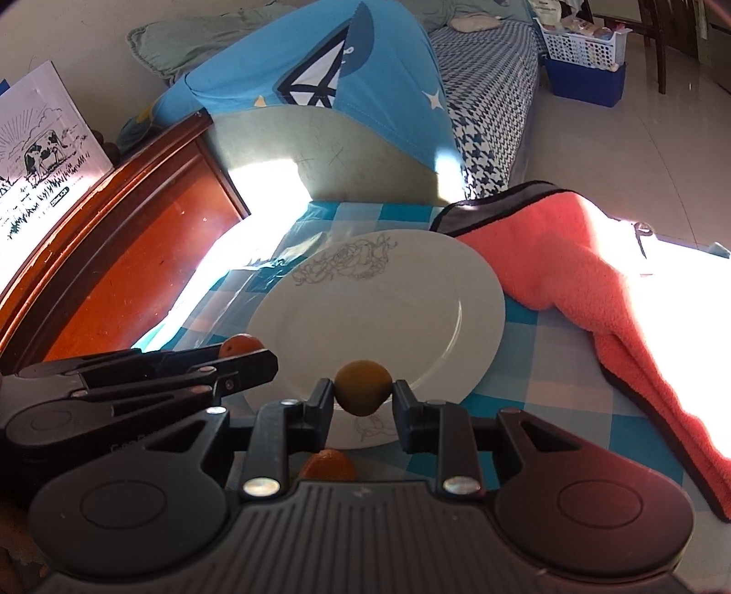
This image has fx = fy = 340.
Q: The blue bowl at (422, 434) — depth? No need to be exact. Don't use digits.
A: not in frame
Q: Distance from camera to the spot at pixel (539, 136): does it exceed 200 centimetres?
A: no
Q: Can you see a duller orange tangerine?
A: yes
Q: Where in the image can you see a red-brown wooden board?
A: (114, 256)
